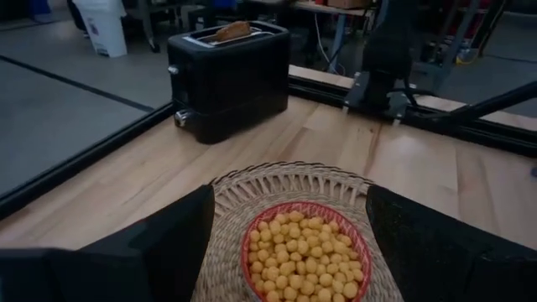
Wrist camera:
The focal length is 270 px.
wrist cam up-down from the gripper axis to the black toaster ... 2.2 cm up
the black toaster side relative to gripper (left/right) ... Left
remaining fingertip advance to the black toaster ... 36.3 cm
